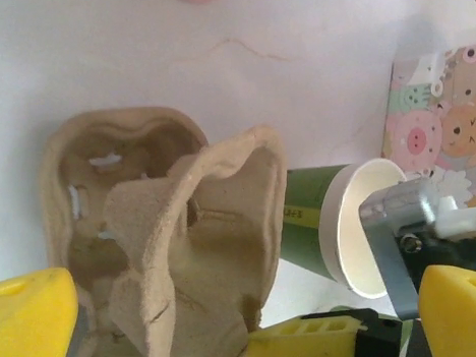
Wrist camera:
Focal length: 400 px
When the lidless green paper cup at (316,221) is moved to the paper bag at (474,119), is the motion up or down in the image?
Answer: Up
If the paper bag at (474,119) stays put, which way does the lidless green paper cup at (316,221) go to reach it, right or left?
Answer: Right
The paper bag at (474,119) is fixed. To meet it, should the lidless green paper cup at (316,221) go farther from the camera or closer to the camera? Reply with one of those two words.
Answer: Farther
